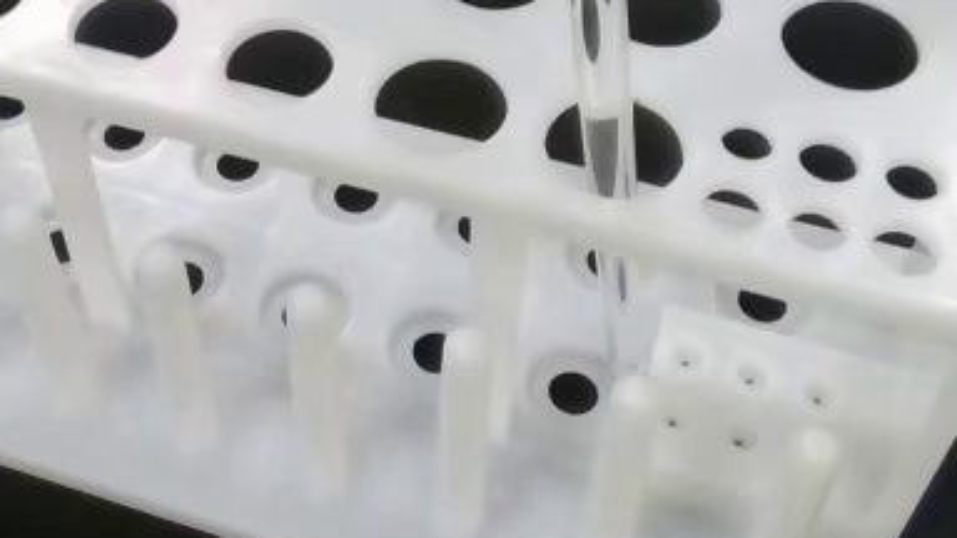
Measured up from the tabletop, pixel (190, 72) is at 91 millimetres.
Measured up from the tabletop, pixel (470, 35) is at 89 millimetres.
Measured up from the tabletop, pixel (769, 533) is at 42 millimetres.
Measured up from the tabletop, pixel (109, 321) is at 15 millimetres.
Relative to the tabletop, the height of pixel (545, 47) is 89 millimetres.
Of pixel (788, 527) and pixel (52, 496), pixel (52, 496) is lower.
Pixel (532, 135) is 89 millimetres above the tabletop.
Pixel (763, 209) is 89 millimetres above the tabletop.
